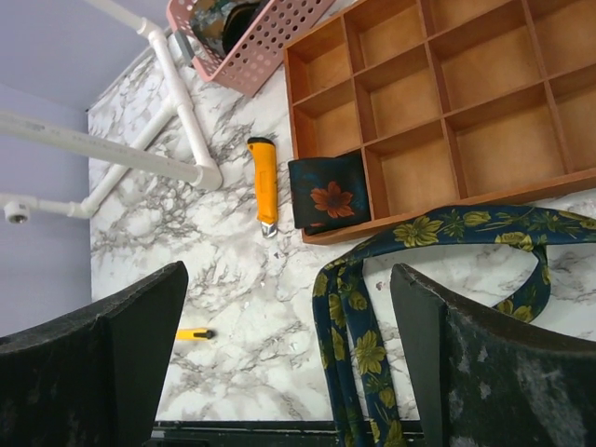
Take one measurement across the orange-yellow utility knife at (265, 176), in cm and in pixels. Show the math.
Actual size ≈ 13.9 cm
Opposite edges: (260, 137), (273, 236)
Size in pixels = √((273 − 260)² + (236 − 137)²) = 100 px
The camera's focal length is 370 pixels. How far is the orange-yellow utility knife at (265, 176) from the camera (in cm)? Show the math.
Depth = focal length × actual size / size in pixels = 370 × 13.9 / 100 = 51.4 cm
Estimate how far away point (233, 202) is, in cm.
55.9
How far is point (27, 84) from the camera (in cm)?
81.3
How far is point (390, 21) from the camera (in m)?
0.43
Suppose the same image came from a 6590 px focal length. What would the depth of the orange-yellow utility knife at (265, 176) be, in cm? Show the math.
Depth = focal length × actual size / size in pixels = 6590 × 13.9 / 100 = 916.0 cm
